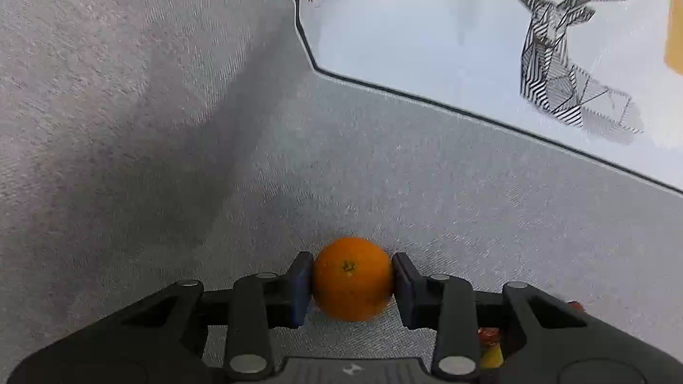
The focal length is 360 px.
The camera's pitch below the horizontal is 63°.
